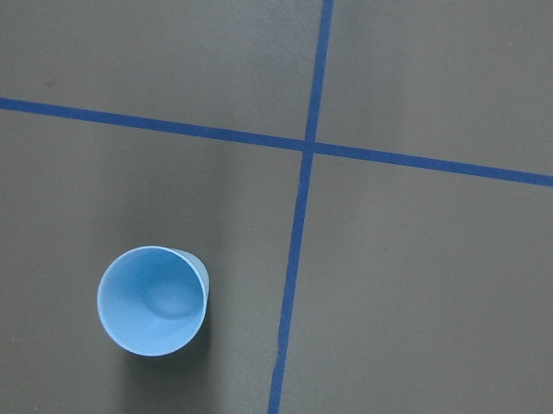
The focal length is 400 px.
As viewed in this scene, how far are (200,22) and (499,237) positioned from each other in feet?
1.199

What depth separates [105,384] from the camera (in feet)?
1.168

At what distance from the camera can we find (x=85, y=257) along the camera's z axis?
1.215 ft

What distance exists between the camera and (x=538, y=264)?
1.252 ft

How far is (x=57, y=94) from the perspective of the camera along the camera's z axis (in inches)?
15.38

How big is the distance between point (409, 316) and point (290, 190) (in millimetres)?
163

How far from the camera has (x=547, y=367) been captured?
1.210 feet

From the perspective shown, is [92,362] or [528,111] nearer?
[92,362]

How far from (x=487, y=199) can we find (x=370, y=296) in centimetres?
15.0

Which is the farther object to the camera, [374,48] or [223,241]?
[374,48]

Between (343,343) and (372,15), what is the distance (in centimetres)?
32.8

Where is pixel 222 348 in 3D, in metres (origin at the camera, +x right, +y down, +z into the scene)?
(-0.049, 0.131, 0.363)

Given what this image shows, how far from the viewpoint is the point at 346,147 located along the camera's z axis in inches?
15.39

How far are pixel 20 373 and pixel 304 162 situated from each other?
323mm

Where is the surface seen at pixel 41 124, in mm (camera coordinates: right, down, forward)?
(-228, -79, 386)

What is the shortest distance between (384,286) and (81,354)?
28.4 cm

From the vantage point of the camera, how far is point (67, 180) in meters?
0.379

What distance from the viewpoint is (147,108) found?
391mm

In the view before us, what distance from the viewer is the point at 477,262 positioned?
380 mm

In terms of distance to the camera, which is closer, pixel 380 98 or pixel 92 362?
pixel 92 362

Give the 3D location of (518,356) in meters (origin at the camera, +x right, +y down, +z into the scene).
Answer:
(0.225, 0.141, 0.369)
